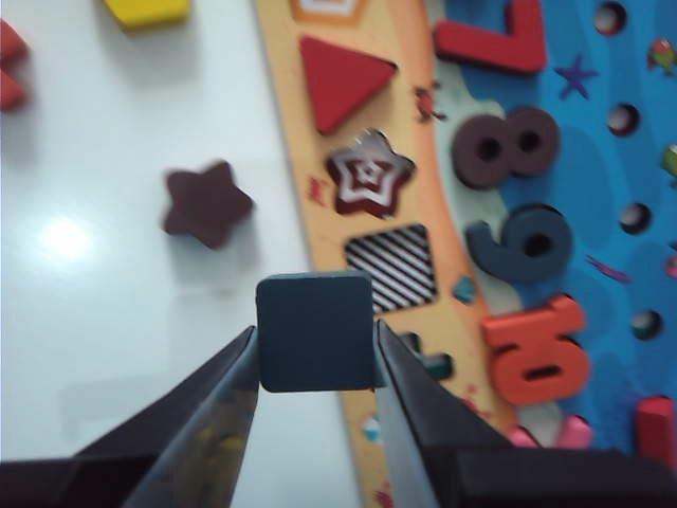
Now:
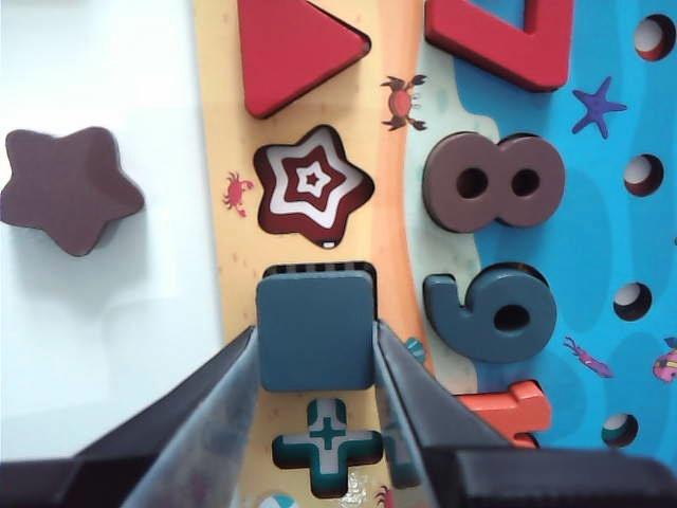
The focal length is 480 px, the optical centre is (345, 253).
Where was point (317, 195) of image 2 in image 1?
[374, 182]
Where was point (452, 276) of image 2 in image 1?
[485, 223]
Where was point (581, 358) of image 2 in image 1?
[601, 270]
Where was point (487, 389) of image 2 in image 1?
[528, 305]
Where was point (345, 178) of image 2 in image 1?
[392, 166]
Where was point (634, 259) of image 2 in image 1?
[629, 186]
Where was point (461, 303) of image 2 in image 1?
[496, 241]
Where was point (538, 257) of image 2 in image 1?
[551, 196]
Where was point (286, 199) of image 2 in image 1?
[351, 189]
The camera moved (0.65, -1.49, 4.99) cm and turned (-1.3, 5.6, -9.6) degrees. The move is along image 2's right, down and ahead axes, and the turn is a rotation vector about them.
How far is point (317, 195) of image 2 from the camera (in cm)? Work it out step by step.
In image 1: (374, 182)
Lens distortion: small
Corrected for the turn = (374, 182) rotated by (1.3, -5.6, 9.6) degrees = (340, 173)
Shift in x = 340 - 317 = 23 px
Pixels from centre = 340 - 345 = -5 px
Depth = (focal length * move right - pixels from centre * move ahead) / shift = (480 * 0.65 - (-5) * 4.99) / 23 = (312 - (-24.95)) / 23 = 336.95 / 23 = 14.7 cm
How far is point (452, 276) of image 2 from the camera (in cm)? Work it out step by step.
In image 1: (485, 223)
Lens distortion: small
Corrected for the turn = (485, 223) rotated by (1.3, -5.6, 9.6) degrees = (440, 232)
Shift in y = 232 - 276 = -44 px
Pixels from centre = 232 - 253 = -21 px
Depth = (focal length * move down - pixels from centre * move ahead) / shift = (480 * (-1.49) - (-21) * 4.99) / (-44) = (-715.2 - (-104.79)) / (-44) = -610.41 / (-44) = 13.9 cm
